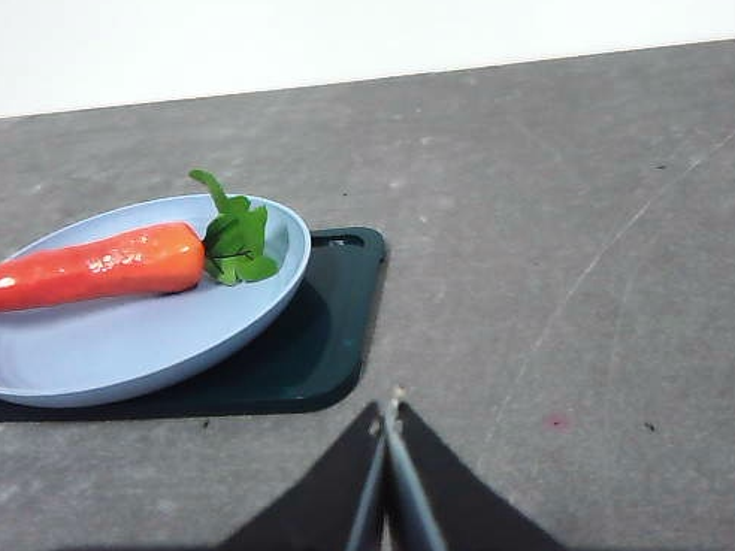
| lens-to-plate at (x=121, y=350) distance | 363 mm. |
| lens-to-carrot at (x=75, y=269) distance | 371 mm. |
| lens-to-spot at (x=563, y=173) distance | 480 mm. |
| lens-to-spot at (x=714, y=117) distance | 521 mm. |
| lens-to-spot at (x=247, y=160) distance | 597 mm. |
